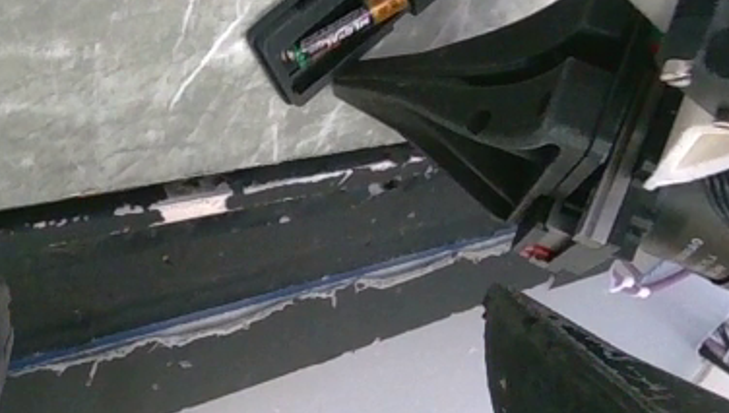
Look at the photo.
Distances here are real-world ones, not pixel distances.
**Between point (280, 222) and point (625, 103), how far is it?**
The Euclidean distance from point (625, 103) to point (280, 222) measures 168 millimeters.

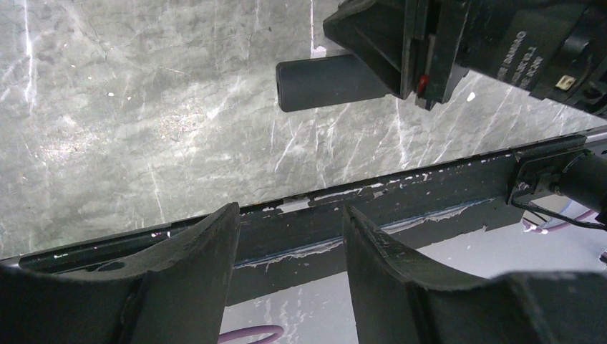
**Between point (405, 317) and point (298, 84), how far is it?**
The Euclidean distance from point (298, 84) to point (405, 317) measures 204 millimeters.

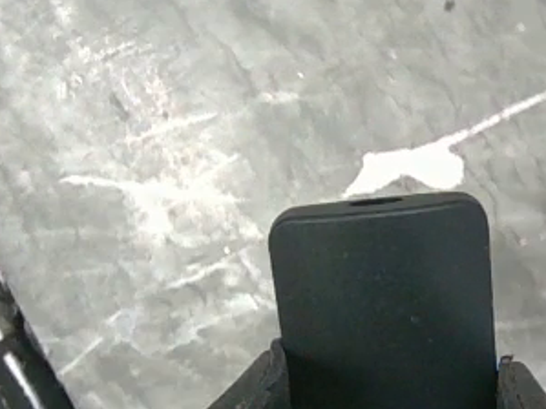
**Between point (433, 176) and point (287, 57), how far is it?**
The Euclidean distance from point (287, 57) to point (433, 176) measures 52 millimeters.

